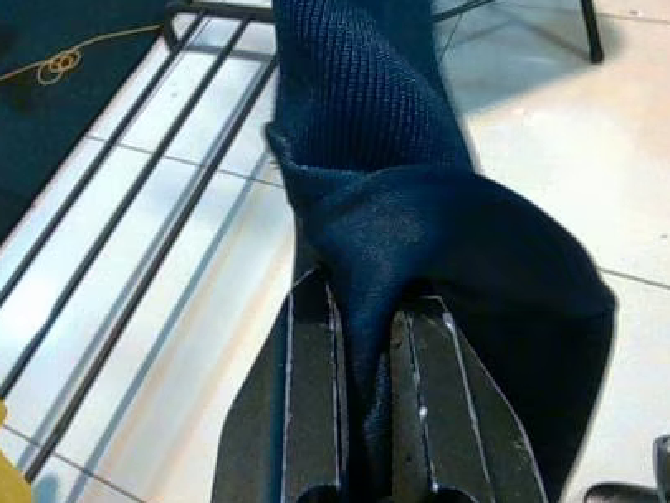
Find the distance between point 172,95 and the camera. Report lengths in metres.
Maybe 1.330 m.
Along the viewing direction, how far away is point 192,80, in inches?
53.2 in, roughly.
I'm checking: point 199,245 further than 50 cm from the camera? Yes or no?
yes
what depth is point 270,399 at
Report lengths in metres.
0.076 m, roughly.
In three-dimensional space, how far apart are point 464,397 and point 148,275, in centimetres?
About 105.7 cm, straight-line.
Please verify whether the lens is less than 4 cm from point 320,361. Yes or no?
no
